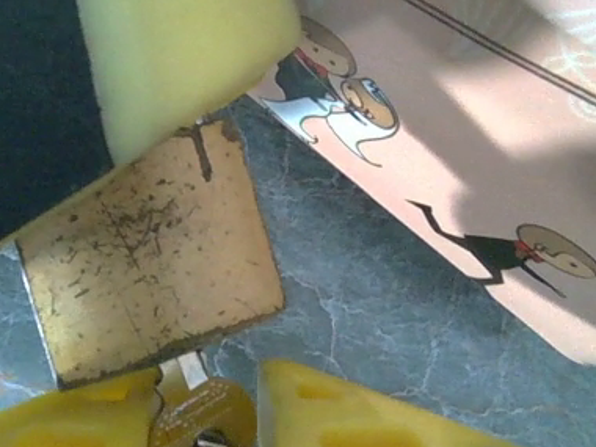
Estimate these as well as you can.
### To tow the scratched brass padlock toward the nearer side edge of the picture, do you pull it right?
No

### If this image were a map with north pointing up, which of the scratched brass padlock or the key at pixel (199, 435) would lie further north?
The scratched brass padlock

### Pushed sideways the short way to the frame's border, which border does the key at pixel (199, 435) hit, right or left?
Left

